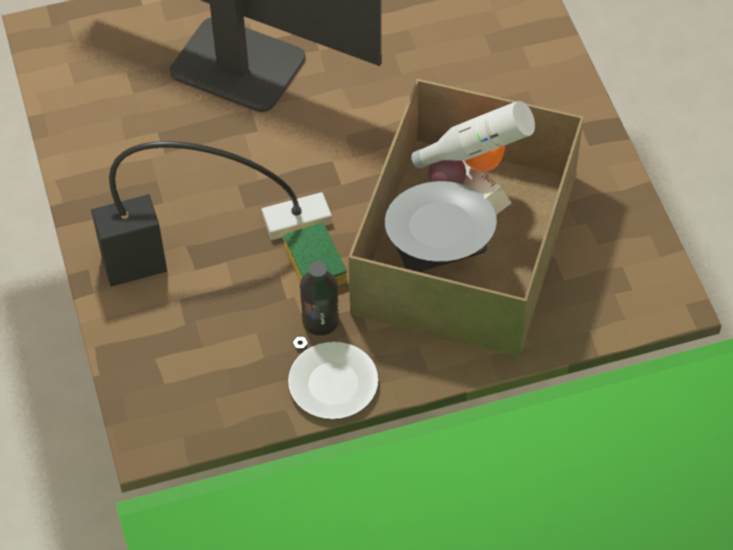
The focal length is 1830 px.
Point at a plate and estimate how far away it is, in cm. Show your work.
Location: (333, 379)
Opposite edges: (289, 379), (377, 379)
Size in pixels = 377 - 289 = 88 px
True size: about 14.6 cm
Distance from the camera = focal length * true size / size in pixels = 1830 * 14.6 / 88 = 303.6 cm
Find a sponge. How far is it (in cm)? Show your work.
Location: (314, 250)
Opposite edges: (294, 268), (335, 248)
Size in pixels = sqrt((335 - 294)^2 + (268 - 248)^2) = 46 px
True size: about 8.1 cm
Distance from the camera = focal length * true size / size in pixels = 1830 * 8.1 / 46 = 322.2 cm
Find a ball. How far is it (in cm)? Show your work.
Location: (447, 171)
Opposite edges: (428, 170), (465, 172)
Size in pixels = sqrt((465 - 428)^2 + (172 - 170)^2) = 37 px
True size: about 6.5 cm
Distance from the camera = focal length * true size / size in pixels = 1830 * 6.5 / 37 = 321.5 cm
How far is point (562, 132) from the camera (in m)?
3.200
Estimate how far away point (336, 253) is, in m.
3.160
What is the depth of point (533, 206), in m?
3.255
